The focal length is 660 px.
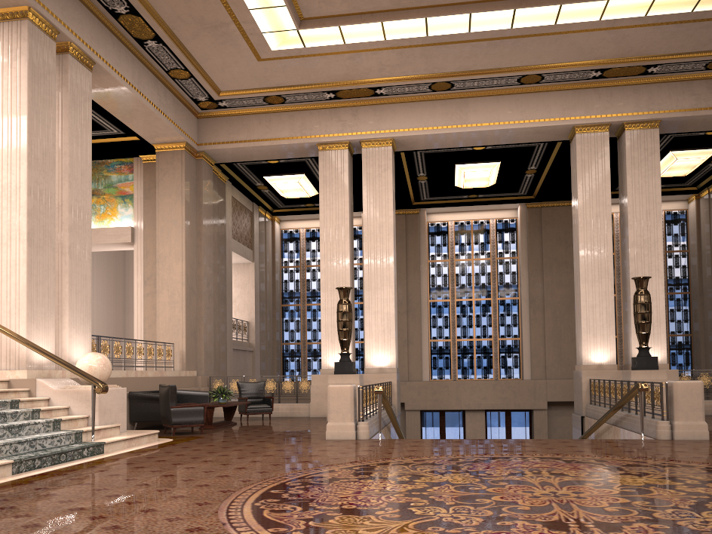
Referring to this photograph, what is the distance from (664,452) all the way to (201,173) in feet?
39.9

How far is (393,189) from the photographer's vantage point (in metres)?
15.8

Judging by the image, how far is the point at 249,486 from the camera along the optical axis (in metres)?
5.65

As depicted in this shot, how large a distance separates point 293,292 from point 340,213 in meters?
7.96

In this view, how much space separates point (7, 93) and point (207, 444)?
5.87 metres

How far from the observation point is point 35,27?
10241mm

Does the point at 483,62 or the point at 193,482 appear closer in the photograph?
the point at 193,482

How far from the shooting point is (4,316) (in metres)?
9.43

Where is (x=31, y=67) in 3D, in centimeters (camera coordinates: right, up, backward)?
(-474, 289, -1004)

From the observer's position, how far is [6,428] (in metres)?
7.31

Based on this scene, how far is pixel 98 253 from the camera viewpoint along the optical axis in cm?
2240

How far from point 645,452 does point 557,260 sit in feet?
46.9

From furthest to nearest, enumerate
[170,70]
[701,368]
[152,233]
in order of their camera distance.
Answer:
[701,368] → [152,233] → [170,70]

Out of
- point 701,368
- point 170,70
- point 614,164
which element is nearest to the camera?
point 170,70

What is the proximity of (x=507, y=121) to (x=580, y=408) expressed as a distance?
6522 mm

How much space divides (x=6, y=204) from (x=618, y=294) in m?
18.1

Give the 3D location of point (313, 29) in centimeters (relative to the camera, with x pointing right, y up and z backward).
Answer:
(-79, 433, -1284)

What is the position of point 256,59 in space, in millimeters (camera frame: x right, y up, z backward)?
(-2012, 4136, -13907)

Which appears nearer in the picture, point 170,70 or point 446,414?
point 170,70

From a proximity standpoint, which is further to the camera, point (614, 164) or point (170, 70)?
point (614, 164)

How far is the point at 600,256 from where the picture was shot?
578 inches

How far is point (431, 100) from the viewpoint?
1558cm

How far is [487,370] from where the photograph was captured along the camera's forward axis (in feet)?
71.4
